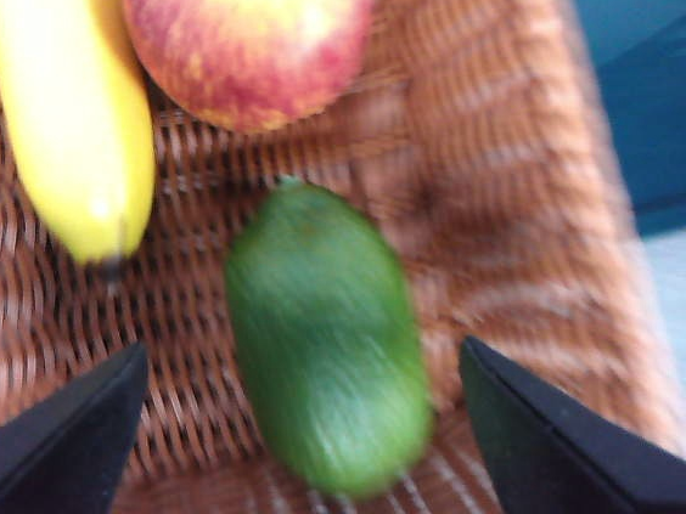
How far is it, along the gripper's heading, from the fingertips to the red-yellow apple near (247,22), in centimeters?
3.8 centimeters

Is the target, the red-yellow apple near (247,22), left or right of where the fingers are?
left

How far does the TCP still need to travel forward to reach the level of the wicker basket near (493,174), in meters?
0.056 meters

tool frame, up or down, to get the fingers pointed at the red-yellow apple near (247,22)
up

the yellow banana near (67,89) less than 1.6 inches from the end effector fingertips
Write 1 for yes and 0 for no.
0

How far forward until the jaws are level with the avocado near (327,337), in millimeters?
12 millimeters

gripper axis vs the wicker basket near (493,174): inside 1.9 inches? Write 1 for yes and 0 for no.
0

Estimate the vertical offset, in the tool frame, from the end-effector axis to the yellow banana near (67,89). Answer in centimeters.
up 5.2 centimeters

